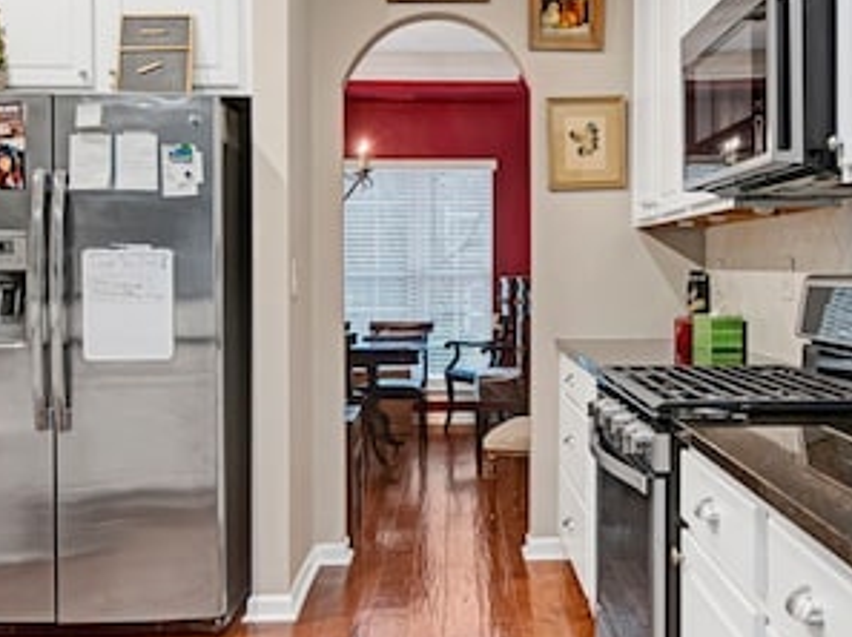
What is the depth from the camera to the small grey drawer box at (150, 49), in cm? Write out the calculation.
Opposite edges: (154, 14), (154, 92)
Actual span across the line of sight ≈ 26.9 cm
Span in pixels = 92 - 14 = 78 px
Focal length ≈ 1000 px
Distance = focal length × actual span / span in pixels = 1000 × 26.9 / 78 = 344.9 cm
